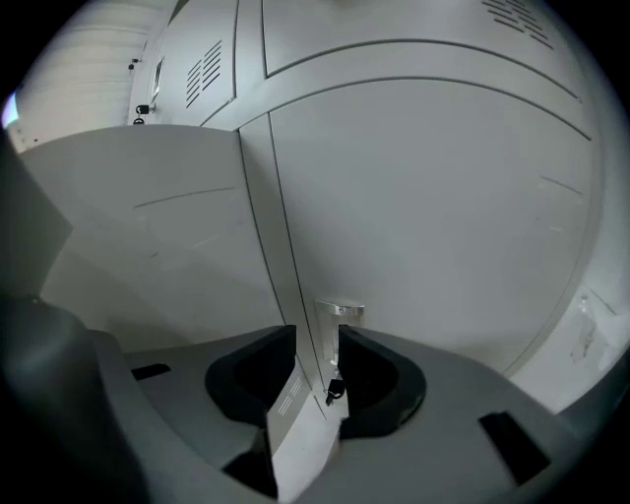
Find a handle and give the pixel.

(339, 312)

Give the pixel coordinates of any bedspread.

I don't see the bedspread anywhere in the frame.

